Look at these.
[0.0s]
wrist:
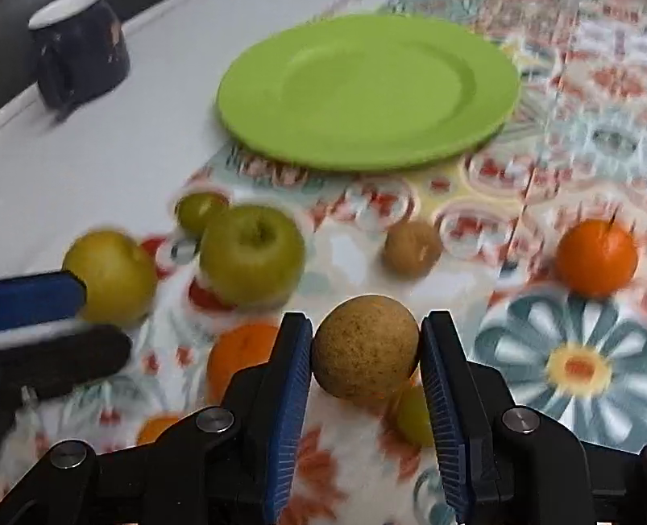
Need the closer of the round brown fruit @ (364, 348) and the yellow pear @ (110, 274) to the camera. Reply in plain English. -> The round brown fruit is closer.
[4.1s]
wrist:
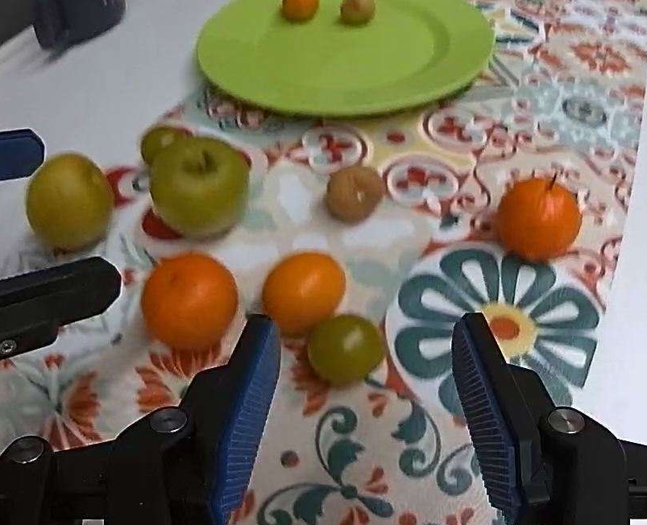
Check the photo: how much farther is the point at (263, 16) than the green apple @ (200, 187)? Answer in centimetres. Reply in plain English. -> 15.3 cm behind.
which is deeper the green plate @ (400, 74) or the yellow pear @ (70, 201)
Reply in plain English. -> The green plate, I'd say.
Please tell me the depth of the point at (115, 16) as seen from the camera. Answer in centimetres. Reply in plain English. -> 40.6 cm, roughly.
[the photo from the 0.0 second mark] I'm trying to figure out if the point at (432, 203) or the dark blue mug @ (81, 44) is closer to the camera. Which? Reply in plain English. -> That would be the point at (432, 203).
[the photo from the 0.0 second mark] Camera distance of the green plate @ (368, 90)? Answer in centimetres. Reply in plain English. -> It's about 34.9 cm away.
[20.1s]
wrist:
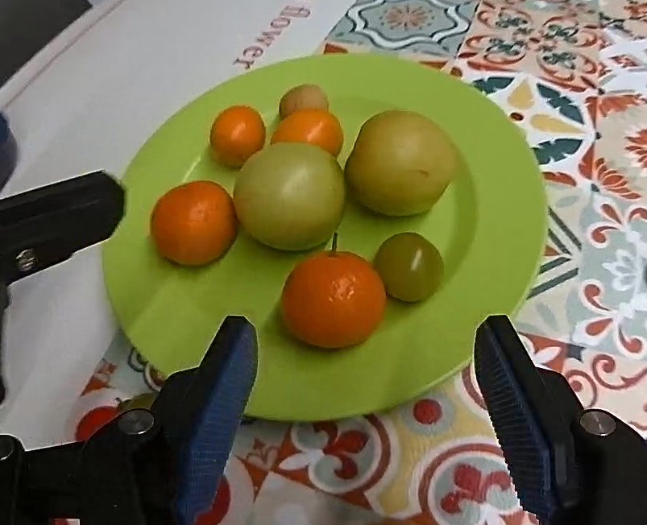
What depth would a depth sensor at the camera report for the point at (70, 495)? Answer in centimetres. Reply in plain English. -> 7.2 cm, roughly.
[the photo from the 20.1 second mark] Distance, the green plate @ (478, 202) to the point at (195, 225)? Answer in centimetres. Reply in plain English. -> Just about 13.1 cm.
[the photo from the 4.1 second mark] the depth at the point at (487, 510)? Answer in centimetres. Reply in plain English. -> About 16.2 cm.
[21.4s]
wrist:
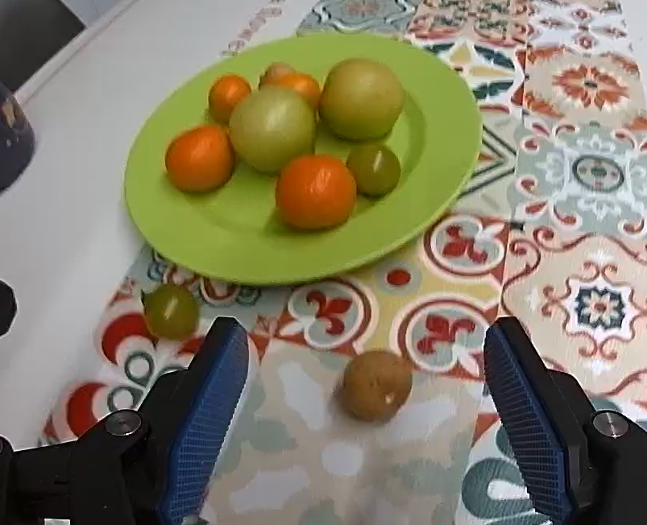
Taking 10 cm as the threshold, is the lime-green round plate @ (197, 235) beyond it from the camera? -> yes
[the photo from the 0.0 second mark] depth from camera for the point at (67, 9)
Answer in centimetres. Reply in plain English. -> Looks like 38.1 cm.
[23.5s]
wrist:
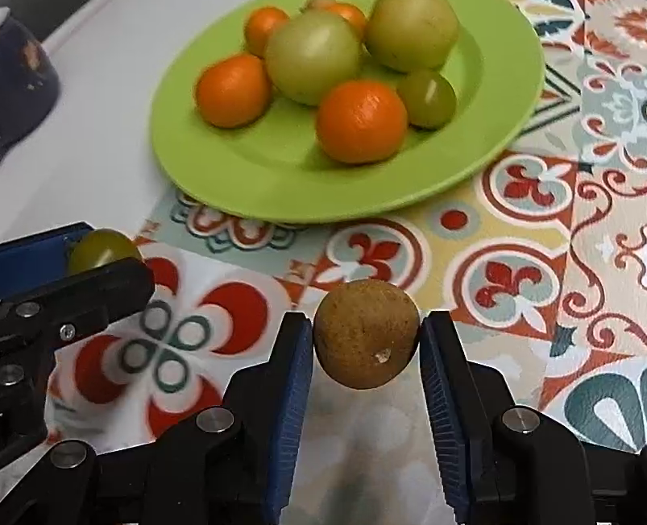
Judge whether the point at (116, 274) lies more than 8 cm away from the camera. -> yes
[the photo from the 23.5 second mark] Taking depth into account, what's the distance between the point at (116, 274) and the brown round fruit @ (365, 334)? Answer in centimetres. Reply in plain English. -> It's about 7.8 cm.
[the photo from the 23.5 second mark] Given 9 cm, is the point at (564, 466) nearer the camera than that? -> yes
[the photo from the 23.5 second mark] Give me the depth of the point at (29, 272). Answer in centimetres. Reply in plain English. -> I'd estimate 15.2 cm.
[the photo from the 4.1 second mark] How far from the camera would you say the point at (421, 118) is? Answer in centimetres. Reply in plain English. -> About 29.4 cm from the camera.
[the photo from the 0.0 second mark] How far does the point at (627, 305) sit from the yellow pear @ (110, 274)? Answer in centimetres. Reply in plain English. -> They're about 24.4 cm apart.
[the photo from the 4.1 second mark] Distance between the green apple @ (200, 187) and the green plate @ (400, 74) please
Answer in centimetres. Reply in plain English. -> Roughly 17.2 cm.
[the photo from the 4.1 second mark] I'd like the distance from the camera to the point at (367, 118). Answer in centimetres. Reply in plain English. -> Somewhere near 29.7 cm.
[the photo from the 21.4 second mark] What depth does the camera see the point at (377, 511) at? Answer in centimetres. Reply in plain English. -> Depth: 17.9 cm.
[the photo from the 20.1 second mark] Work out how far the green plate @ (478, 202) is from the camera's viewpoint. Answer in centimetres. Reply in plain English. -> Depth: 22.6 cm.
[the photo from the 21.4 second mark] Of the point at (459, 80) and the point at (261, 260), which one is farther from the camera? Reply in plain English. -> It's the point at (459, 80).
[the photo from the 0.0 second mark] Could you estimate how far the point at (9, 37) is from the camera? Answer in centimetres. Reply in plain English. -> The point at (9, 37) sits about 45.8 cm away.
